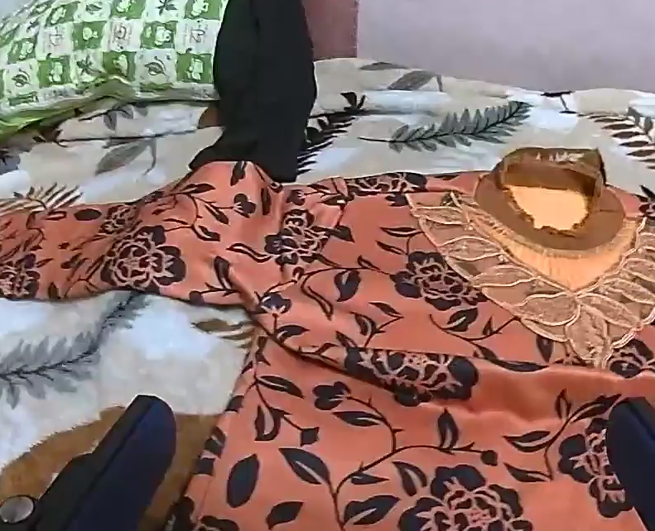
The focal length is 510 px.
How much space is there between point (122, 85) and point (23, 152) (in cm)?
16.3

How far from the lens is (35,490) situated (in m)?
0.26

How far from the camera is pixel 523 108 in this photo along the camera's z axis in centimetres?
59.8

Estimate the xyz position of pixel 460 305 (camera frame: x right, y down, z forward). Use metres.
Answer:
(0.099, 0.030, 0.370)

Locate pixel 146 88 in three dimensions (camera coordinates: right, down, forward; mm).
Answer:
(-223, -211, 564)

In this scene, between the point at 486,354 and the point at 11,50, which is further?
the point at 11,50

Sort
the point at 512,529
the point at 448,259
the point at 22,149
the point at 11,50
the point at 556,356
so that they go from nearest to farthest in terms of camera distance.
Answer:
the point at 512,529 < the point at 556,356 < the point at 448,259 < the point at 11,50 < the point at 22,149

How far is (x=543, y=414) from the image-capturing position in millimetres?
288

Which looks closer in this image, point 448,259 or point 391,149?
point 448,259

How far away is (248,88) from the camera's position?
1.818 feet

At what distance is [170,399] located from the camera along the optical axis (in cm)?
31.7

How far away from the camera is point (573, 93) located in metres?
0.61

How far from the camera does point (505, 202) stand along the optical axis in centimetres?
46.2

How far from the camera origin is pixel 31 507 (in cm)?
6.9

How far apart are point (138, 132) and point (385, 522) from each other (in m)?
0.53

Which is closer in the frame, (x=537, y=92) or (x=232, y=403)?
(x=232, y=403)

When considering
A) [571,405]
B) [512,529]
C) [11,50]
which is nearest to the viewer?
[512,529]

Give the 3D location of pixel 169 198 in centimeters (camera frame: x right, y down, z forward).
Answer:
(-14.2, -5.8, 43.8)

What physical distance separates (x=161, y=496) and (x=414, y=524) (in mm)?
146

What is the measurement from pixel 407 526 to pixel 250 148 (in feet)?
1.36

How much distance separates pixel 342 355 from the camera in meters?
0.32

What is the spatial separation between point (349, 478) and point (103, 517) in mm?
210

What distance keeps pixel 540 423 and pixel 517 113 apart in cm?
43.6
